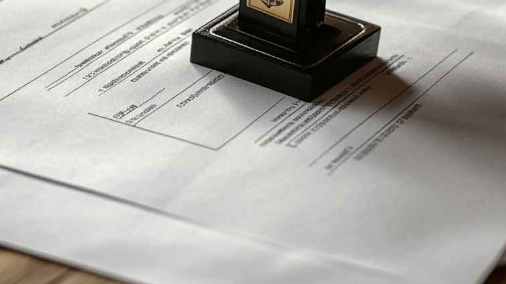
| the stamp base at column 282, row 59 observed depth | 57.3 centimetres |
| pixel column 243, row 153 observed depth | 53.9 centimetres |
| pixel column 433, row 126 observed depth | 56.1 centimetres |
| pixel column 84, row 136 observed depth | 54.4 centimetres |
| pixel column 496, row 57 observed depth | 60.7 centimetres |
